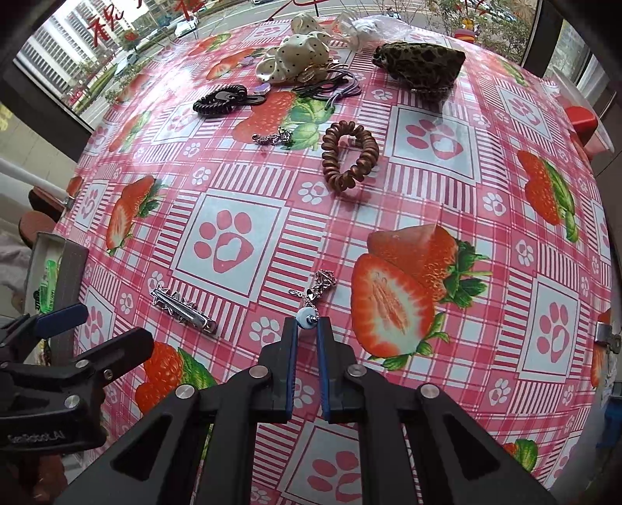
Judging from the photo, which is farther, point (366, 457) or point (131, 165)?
point (131, 165)

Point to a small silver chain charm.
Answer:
(316, 284)

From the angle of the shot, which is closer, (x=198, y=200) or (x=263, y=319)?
(x=263, y=319)

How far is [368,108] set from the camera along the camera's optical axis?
16.6 cm

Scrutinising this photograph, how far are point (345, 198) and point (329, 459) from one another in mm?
165

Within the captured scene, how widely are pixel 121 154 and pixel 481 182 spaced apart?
40.1cm

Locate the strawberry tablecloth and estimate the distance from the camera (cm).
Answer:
[427, 187], 13.9 cm

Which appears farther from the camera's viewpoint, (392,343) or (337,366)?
(392,343)

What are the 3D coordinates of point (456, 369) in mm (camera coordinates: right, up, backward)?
(88, -61, -109)

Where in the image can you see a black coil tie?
[219, 100]

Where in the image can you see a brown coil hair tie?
(349, 155)

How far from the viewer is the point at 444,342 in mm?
115

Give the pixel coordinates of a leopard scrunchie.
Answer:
(419, 61)

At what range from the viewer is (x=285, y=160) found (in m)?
0.164

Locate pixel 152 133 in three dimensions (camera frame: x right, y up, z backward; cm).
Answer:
(-18.8, 16.3, -21.9)

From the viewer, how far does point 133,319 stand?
15.7 centimetres

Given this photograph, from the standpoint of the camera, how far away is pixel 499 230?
0.397ft

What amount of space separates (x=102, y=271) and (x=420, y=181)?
29.2cm

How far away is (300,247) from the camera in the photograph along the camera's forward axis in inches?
5.71

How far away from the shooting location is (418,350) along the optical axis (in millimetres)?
117

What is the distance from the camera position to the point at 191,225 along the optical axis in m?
0.166

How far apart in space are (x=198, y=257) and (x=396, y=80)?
243mm
